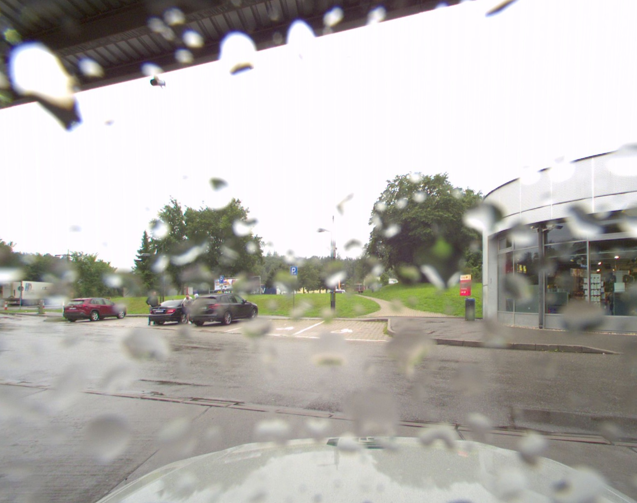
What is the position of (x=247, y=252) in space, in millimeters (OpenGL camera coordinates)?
(-9315, -344, -54011)

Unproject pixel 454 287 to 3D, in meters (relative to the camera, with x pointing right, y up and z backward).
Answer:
(12.50, -3.21, -35.12)

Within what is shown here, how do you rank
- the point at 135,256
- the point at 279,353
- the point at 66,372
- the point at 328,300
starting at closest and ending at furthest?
the point at 66,372, the point at 279,353, the point at 328,300, the point at 135,256

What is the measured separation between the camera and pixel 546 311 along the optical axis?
13.0 metres

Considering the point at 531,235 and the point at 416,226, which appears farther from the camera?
the point at 416,226

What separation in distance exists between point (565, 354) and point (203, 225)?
5028 centimetres

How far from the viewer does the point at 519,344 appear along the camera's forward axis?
9383 millimetres

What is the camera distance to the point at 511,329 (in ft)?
41.4

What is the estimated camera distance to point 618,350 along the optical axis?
8571 mm

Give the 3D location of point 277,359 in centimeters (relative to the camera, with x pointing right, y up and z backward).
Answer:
(-91, -244, -890)

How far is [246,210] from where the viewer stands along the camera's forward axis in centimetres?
5599

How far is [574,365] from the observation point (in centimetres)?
730

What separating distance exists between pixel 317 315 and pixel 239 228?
1259 inches

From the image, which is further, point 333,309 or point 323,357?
point 333,309

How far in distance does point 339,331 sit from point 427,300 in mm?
13808

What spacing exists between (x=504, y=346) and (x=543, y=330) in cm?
327

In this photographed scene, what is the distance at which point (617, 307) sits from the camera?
11531 millimetres

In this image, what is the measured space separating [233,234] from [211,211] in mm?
4194

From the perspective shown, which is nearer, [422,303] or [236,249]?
[422,303]

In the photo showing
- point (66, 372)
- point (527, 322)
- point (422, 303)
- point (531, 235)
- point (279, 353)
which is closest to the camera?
point (66, 372)

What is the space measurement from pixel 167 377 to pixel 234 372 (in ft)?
3.92

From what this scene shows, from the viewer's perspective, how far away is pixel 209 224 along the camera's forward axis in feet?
176

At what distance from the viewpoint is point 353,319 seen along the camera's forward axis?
19606mm
